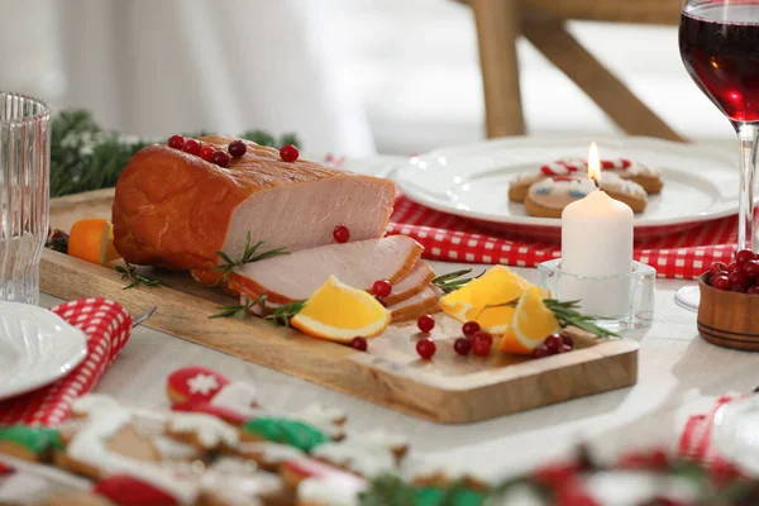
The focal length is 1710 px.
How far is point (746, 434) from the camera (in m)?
0.94
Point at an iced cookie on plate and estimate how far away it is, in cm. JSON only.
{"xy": [577, 190], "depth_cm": 134.4}
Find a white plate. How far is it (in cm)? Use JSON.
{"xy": [518, 154], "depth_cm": 150.3}
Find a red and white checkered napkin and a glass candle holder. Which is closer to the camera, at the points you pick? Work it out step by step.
Red and white checkered napkin: at (531, 253), depth ≈ 125.4 cm
Glass candle holder: at (605, 294), depth ≈ 110.0 cm
Comparison: 110.0 < 125.4
Closer: glass candle holder
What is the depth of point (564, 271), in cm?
111.2
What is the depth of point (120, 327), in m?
1.05
